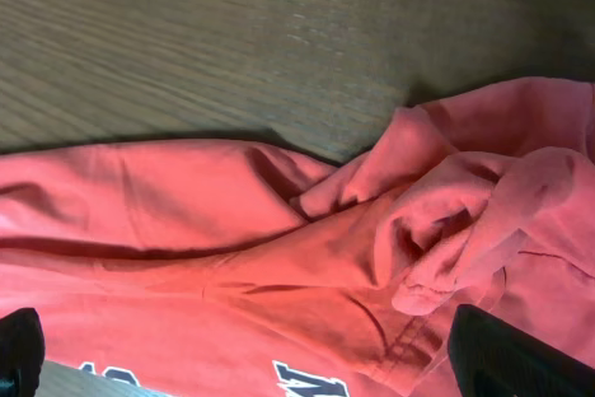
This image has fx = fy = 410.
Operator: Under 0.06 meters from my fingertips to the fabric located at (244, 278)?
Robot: no
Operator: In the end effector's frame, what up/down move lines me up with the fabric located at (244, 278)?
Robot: 0.072 meters down
